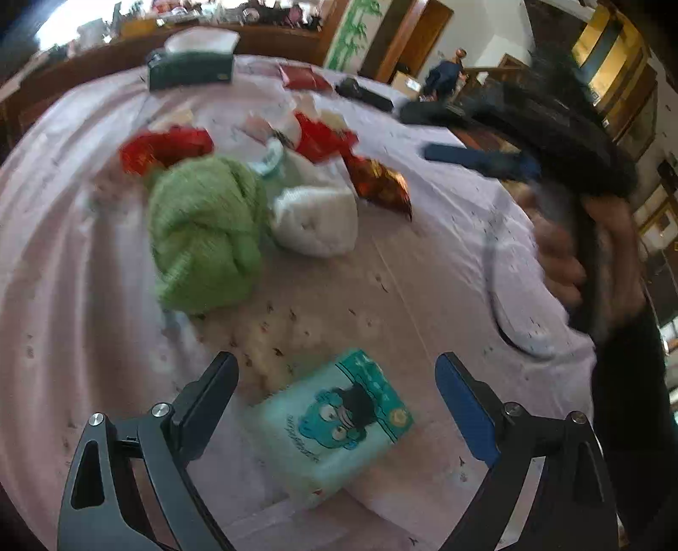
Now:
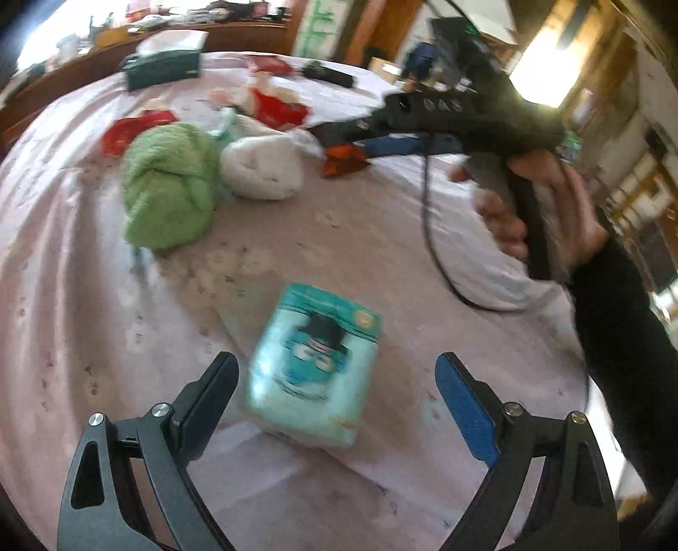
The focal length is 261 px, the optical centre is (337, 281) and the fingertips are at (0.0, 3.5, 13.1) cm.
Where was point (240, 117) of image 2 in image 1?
[290, 155]
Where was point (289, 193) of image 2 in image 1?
[343, 252]
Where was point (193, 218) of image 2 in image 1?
[238, 281]
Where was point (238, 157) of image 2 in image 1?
[296, 215]
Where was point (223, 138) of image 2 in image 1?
[270, 177]
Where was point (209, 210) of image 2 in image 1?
[255, 269]
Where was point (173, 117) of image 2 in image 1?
[207, 139]
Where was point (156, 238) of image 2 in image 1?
[195, 303]
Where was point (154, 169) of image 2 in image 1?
[195, 223]
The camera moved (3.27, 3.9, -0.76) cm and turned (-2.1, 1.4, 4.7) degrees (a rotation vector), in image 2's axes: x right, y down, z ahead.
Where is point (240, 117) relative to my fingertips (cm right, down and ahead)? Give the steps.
In image 1: (290, 155)
Lens distortion: too large to triangulate
Depth ≈ 16.0 cm
Right of the camera ≈ -7.3 cm
Down from the camera ≈ -12.5 cm
From the fingertips = (right, down, depth) - fingertips = (-7.3, -12.5, 16.0) - (0.0, 3.5, 13.1) = (-7.3, -16.0, 2.9) cm
Is that point where the fingertips would close? no
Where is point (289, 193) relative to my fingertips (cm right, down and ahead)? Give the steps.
In image 1: (343, 252)
Lens distortion: too large to triangulate
Depth ≈ 18.7 cm
Right of the camera ≈ -3.6 cm
Down from the camera ≈ -6.7 cm
From the fingertips = (right, down, depth) - fingertips = (-3.6, -6.7, 18.7) - (0.0, 3.5, 13.1) = (-3.6, -10.2, 5.6) cm
Is that point where the fingertips would close? no
